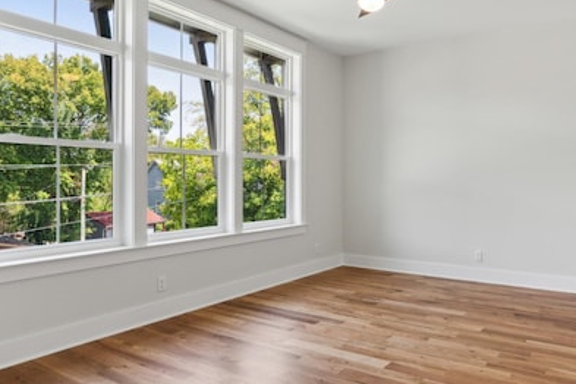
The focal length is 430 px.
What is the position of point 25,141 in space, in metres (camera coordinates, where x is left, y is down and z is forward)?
(1.69, -0.34, 3.13)

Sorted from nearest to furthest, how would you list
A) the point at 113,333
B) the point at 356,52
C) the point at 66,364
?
the point at 66,364 → the point at 113,333 → the point at 356,52

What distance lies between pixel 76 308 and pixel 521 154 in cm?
438

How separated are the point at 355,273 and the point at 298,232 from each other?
908 mm

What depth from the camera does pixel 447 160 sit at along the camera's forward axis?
501 centimetres

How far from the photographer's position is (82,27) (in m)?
3.45

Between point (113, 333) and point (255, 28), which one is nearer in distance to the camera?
point (113, 333)

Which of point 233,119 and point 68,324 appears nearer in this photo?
point 68,324

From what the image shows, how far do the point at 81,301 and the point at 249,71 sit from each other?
9.11 ft

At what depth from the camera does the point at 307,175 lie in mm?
5387

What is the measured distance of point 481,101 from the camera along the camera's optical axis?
15.6 feet

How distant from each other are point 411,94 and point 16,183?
414 centimetres

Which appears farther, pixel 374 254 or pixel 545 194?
pixel 374 254

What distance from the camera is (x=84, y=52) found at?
11.4 feet

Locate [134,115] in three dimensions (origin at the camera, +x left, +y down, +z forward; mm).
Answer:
(1186, -615, 3635)

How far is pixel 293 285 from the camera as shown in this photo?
4904 millimetres

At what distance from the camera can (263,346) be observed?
122 inches

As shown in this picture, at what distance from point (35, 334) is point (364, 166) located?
397 cm

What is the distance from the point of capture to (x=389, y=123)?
18.1ft

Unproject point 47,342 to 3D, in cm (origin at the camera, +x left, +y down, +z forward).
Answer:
(156, 99, 317)

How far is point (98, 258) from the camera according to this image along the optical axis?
136 inches

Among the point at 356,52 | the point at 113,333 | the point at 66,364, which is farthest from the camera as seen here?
the point at 356,52

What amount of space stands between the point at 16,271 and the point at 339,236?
380cm
